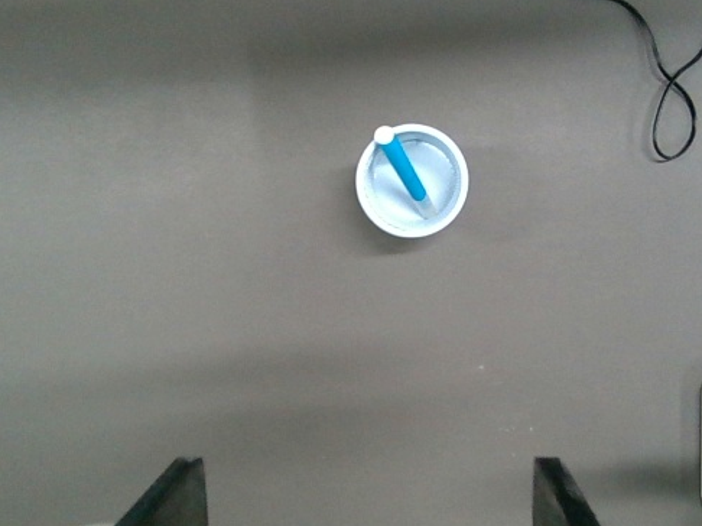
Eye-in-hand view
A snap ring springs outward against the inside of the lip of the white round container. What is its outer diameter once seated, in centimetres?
8.1
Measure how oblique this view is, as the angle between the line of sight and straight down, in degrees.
9
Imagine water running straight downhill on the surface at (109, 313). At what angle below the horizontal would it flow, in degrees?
0
